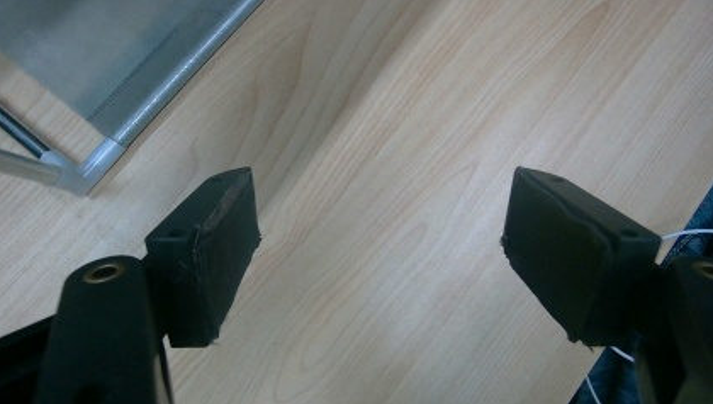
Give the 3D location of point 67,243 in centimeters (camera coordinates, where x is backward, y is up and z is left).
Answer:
(-19.9, -2.3, 15.8)

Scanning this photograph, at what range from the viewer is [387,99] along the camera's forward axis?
22.1 centimetres

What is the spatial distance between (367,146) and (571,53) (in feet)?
0.474

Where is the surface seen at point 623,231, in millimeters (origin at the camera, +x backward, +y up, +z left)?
(-70, -6, -51)

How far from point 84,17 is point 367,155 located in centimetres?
18.4

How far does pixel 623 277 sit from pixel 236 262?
84 mm

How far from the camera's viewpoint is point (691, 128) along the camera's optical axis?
23.1 cm

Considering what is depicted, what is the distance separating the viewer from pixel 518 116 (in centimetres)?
22.5

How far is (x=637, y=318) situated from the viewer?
72 millimetres

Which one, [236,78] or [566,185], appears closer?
[566,185]

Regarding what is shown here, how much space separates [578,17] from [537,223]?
21.4 cm

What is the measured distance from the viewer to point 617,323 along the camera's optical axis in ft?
0.242

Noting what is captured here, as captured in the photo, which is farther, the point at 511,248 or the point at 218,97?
the point at 218,97

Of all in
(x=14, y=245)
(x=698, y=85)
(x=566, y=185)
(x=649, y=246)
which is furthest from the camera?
(x=698, y=85)

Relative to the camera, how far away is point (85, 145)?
0.673ft

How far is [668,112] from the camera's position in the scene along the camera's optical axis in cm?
23.1

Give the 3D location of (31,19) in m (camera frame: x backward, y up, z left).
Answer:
(-0.211, 0.105, 0.187)

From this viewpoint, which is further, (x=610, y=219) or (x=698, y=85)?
(x=698, y=85)

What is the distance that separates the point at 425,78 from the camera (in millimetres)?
224

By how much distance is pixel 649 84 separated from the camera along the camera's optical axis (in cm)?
23.3

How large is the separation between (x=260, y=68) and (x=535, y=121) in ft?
0.555

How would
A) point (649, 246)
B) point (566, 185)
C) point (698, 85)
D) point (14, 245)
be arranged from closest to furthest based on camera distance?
point (649, 246), point (566, 185), point (14, 245), point (698, 85)

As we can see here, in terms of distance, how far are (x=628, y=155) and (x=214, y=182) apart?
0.244 m
